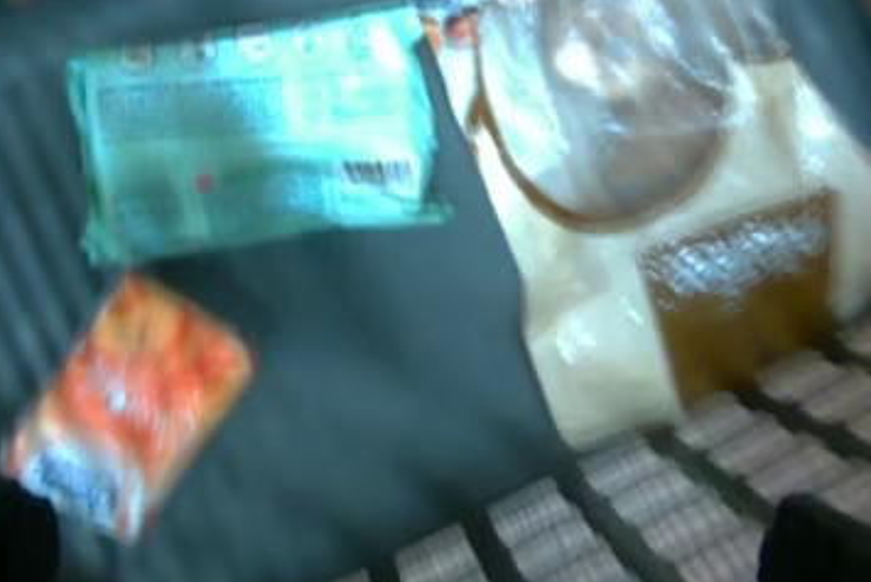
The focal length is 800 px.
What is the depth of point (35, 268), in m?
0.28
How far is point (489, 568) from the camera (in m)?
0.25
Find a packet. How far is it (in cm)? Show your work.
Pixel: (123, 416)
Edges: (59, 509), (200, 310)
Span in the image = √((200 - 59)² + (509 - 310)²) = 244 px
Real span ≈ 7.7 cm
Depth = focal length × real span / span in the image = 800 × 7.7 / 244 = 25.2 cm
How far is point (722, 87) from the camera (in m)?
0.27
